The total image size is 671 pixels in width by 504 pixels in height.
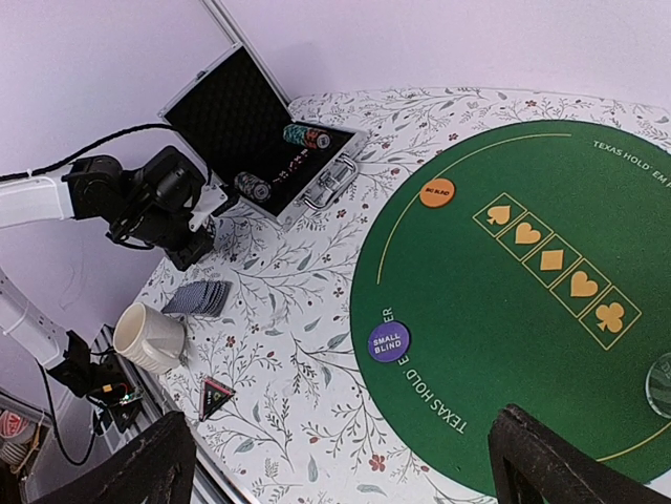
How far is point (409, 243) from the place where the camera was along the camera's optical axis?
0.44 m

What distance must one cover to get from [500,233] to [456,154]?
0.16m

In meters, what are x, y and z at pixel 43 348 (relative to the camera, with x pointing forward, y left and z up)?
(0.402, 0.447, -0.149)

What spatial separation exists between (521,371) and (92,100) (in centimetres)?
84.9

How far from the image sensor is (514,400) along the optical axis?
279 mm

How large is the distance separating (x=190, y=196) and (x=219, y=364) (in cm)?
23.6

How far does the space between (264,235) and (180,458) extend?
520 mm

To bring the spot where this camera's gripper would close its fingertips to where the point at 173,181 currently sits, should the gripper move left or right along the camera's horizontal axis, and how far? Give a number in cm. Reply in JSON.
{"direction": "left", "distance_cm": 20.0}

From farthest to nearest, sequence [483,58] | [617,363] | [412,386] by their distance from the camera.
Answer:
1. [483,58]
2. [412,386]
3. [617,363]

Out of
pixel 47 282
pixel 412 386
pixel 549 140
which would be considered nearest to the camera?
pixel 412 386

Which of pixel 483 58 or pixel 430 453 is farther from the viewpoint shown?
pixel 483 58

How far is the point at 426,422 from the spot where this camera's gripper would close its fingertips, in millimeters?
256

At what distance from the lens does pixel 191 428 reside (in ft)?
1.41

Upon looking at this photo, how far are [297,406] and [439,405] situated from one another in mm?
163

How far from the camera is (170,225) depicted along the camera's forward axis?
446 mm

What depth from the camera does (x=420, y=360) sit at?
347 mm

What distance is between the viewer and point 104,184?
34.7 centimetres

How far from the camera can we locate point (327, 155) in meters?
0.59

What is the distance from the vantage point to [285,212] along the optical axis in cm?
55.2

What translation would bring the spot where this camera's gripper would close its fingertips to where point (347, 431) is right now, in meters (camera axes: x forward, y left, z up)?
(0.246, -0.009, -0.135)

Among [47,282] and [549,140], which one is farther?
[47,282]

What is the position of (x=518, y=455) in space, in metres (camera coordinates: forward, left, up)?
(0.078, -0.049, -0.056)

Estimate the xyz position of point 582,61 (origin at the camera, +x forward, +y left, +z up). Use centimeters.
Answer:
(39.4, -36.4, 28.0)

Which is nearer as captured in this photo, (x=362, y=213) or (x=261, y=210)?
(x=362, y=213)

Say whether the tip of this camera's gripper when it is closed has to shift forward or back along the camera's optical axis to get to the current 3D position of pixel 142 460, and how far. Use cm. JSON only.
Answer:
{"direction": "back", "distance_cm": 2.6}

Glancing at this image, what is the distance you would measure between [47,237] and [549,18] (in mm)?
977

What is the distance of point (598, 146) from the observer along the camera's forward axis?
376mm
